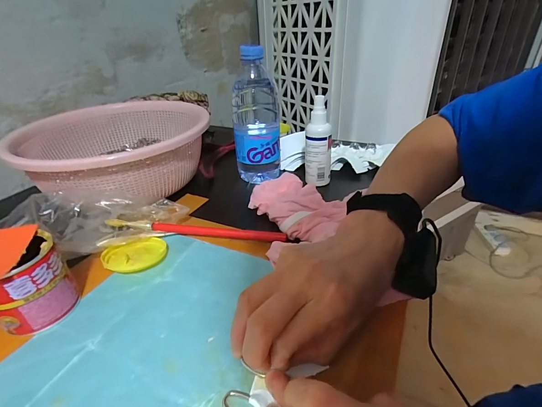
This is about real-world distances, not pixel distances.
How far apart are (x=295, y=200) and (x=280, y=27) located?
694 millimetres

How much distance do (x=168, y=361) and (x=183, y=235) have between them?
16.0 centimetres

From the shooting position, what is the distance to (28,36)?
1.644 ft

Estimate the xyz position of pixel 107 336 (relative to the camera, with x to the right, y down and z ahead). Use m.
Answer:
(-0.142, 0.116, 0.267)

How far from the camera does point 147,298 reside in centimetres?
30.3

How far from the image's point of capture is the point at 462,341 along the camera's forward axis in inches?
41.09

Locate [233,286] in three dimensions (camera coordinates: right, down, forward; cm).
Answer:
(-3.8, 8.4, 31.2)

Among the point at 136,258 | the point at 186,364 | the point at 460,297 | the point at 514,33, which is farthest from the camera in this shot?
the point at 460,297

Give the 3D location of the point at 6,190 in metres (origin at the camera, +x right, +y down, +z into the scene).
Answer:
(-0.423, -0.021, 0.493)

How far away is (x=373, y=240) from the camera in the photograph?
0.249 meters

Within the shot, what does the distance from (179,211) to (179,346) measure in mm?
183

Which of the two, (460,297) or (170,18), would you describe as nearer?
(170,18)

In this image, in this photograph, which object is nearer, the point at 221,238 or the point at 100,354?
the point at 100,354

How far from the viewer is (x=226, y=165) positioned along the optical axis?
56.7cm

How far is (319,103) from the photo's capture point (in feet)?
1.409

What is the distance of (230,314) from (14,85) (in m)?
0.515

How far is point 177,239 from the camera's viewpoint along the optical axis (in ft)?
1.225

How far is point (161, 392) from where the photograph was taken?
0.736 feet

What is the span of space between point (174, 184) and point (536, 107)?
0.413 metres

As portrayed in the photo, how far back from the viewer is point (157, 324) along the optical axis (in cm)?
27.6

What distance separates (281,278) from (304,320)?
0.034 m

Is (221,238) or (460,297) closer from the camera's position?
(221,238)

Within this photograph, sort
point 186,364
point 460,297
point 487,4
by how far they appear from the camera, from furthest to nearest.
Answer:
point 460,297 > point 487,4 > point 186,364
